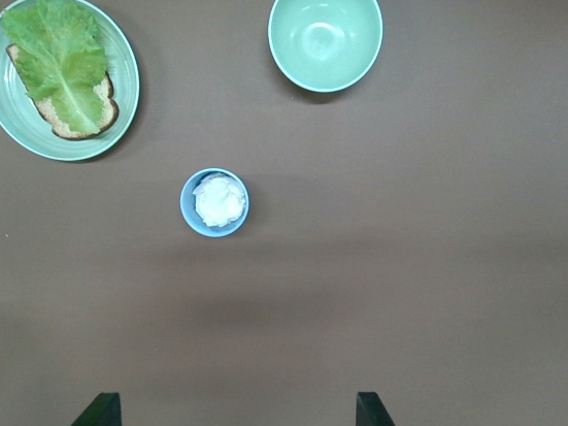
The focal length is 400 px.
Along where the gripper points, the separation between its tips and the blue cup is 32.8 centimeters.
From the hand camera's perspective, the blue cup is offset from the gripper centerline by 9.5 centimeters up.
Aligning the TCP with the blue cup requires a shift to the left.
